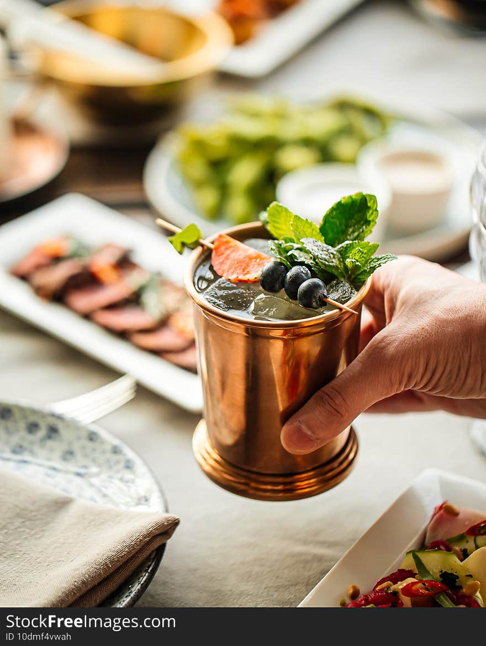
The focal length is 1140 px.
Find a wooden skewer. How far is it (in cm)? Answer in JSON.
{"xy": [211, 247], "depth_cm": 49.8}
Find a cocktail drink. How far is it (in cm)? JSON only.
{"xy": [276, 340], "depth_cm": 46.7}
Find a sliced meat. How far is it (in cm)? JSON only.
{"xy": [105, 292], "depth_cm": 70.2}
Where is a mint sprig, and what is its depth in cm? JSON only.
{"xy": [329, 239], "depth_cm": 49.9}
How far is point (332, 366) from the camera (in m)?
0.489
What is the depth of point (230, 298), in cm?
48.1
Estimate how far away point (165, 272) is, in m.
0.729
